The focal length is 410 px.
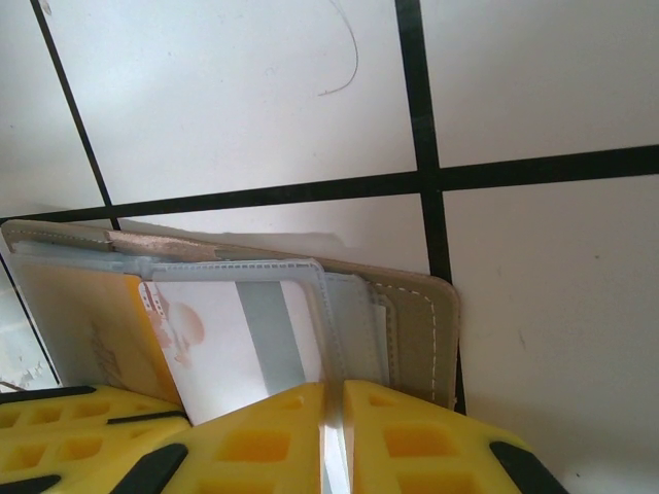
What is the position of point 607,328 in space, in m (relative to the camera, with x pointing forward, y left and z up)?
(0.064, -0.044, -0.012)

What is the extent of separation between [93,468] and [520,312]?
106 mm

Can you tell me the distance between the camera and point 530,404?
0.075 m

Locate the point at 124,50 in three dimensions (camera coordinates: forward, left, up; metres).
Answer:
(0.096, 0.049, 0.048)

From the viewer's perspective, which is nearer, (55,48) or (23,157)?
(55,48)

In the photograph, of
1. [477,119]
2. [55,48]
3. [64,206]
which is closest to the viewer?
[477,119]

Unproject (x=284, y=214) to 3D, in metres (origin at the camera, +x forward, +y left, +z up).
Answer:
(0.089, 0.010, 0.008)

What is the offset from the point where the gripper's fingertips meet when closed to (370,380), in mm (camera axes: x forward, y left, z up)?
(-5, -7, 6)

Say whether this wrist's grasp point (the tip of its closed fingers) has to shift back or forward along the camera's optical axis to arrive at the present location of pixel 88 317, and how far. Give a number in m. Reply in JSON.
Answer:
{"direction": "forward", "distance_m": 0.039}

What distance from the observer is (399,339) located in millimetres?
82

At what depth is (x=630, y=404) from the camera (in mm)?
66

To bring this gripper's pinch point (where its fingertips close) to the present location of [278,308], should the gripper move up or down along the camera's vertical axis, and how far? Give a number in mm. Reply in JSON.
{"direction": "up", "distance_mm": 22}

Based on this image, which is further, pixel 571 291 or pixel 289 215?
pixel 289 215

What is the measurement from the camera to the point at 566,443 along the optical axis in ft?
0.243

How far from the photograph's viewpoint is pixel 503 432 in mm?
65

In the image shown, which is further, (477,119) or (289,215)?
(289,215)

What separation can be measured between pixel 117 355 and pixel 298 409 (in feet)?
0.276

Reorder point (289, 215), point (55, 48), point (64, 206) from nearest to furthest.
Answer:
point (289, 215), point (55, 48), point (64, 206)

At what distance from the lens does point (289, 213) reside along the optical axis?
0.290 ft

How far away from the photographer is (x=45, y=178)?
136 mm

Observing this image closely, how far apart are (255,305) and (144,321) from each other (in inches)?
1.68

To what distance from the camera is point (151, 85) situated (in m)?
0.096

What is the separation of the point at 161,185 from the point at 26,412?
0.082 m

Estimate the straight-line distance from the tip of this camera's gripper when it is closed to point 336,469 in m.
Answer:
0.024

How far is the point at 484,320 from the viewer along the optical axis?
0.074 meters

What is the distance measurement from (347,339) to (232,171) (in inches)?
1.79

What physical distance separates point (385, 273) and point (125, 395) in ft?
0.340
